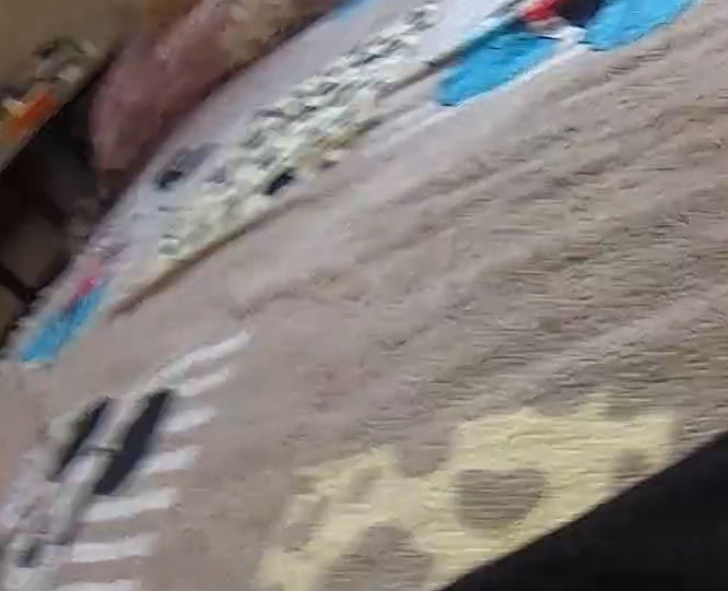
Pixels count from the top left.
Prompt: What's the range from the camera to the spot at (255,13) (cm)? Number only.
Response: 116.8

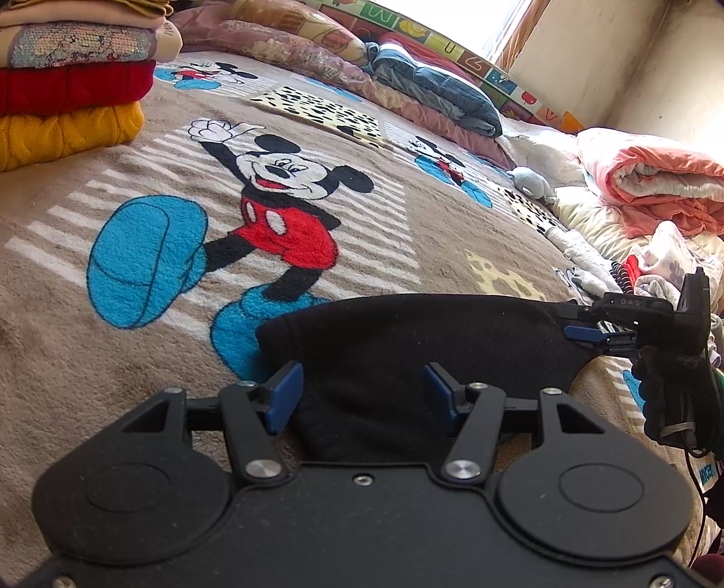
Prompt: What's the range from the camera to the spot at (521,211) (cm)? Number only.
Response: 72.8

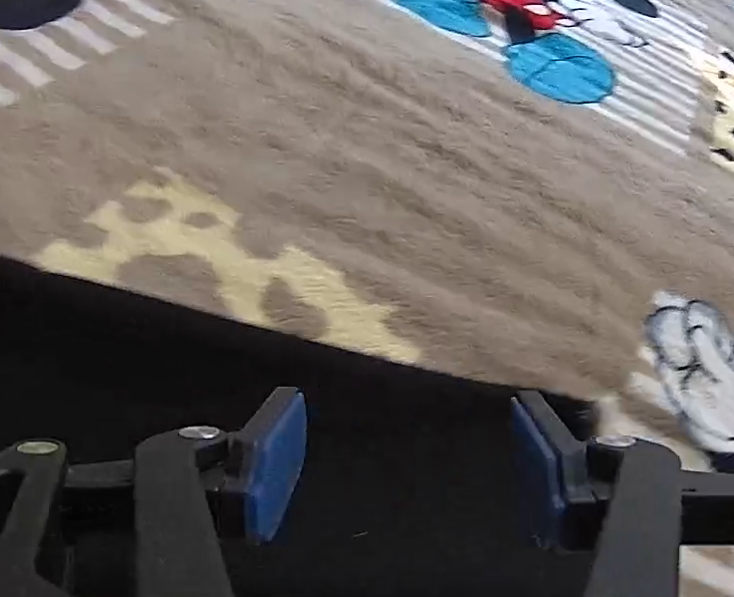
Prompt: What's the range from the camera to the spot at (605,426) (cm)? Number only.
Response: 28.3

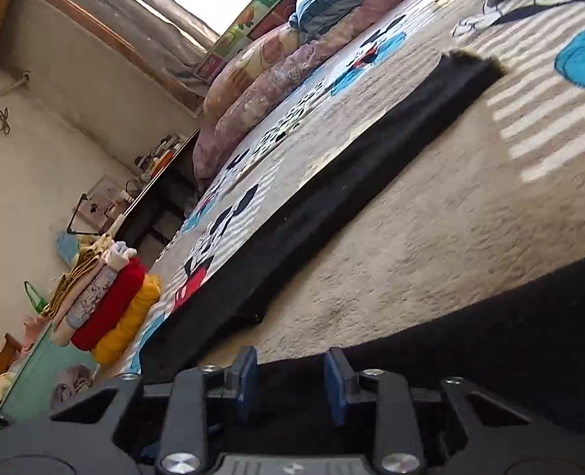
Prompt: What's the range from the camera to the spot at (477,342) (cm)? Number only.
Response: 11.0

